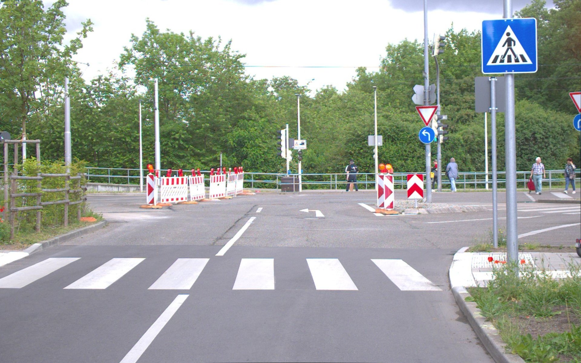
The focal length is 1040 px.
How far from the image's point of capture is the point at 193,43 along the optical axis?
6910cm

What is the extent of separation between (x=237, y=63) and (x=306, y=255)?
5021 cm

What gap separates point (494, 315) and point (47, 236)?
1159 centimetres

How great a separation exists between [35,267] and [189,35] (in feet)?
180

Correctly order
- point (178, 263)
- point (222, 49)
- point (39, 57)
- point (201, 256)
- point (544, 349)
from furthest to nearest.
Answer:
point (222, 49) > point (39, 57) > point (201, 256) > point (178, 263) > point (544, 349)

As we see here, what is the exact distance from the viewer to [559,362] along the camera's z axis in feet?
24.4

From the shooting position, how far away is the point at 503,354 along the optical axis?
316 inches

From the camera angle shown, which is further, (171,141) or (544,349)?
(171,141)

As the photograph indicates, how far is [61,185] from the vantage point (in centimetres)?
2216

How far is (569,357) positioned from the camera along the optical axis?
25.8ft

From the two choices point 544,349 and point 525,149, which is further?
point 525,149

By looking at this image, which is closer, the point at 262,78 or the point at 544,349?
the point at 544,349

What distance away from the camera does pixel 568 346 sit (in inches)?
310

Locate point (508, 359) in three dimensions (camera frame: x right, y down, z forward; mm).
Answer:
(1647, 1355, 7770)

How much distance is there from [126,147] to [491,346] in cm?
6057

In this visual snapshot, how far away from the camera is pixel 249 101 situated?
67.9 meters

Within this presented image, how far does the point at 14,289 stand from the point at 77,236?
300 inches

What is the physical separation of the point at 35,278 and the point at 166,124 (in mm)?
52339

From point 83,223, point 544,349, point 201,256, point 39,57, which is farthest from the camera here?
point 83,223

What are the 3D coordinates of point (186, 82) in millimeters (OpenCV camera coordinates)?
(-6620, -6130, 67046)

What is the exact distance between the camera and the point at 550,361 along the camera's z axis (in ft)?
24.2

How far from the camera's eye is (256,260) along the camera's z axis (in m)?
16.2

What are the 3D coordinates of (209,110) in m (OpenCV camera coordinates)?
(-5.14, -4.33, 67.48)
